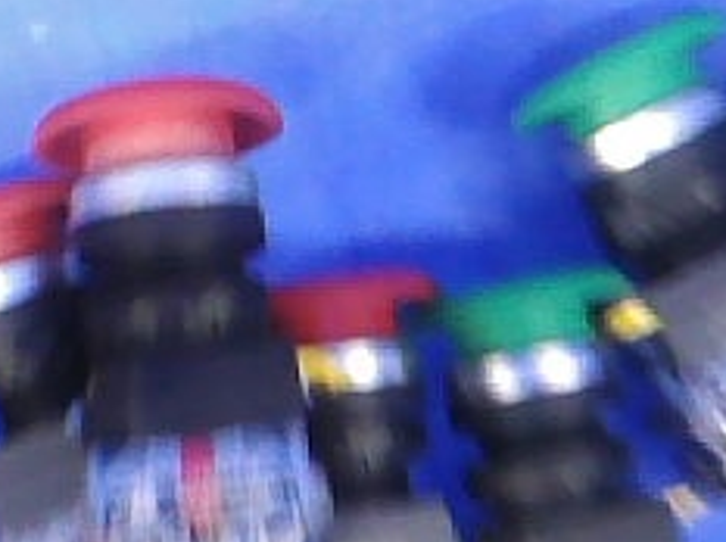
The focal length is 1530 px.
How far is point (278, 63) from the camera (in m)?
0.27
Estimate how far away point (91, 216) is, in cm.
21.9
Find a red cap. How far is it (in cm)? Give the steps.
Location: (116, 126)
Endpoints: (37, 136), (278, 106)
Size in the image = sqrt((278 - 37)**2 + (136 - 106)**2) = 243 px
Actual size ~ 3.5 cm
Distance = focal length * actual size / size in the image = 1530 * 3.5 / 243 = 22.0 cm
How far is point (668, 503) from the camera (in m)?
0.24
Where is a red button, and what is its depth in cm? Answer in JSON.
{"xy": [338, 306], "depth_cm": 23.9}
